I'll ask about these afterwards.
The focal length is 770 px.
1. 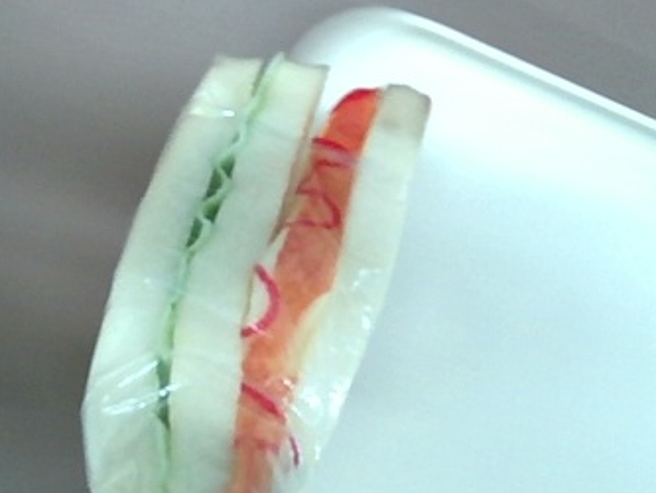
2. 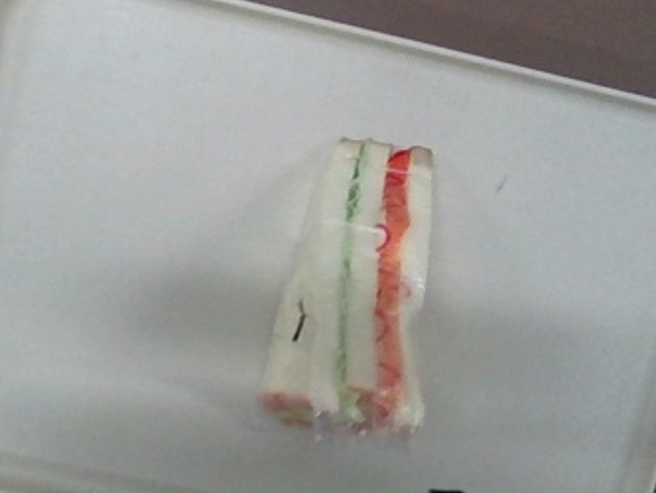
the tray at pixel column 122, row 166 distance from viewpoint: 37 cm
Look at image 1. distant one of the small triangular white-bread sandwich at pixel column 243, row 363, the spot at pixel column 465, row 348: The spot at pixel column 465, row 348
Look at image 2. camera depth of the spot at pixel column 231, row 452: 39 cm
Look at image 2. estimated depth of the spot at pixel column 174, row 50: 36 cm
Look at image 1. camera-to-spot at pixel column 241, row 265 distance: 13 cm
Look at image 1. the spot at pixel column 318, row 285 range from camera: 13 cm
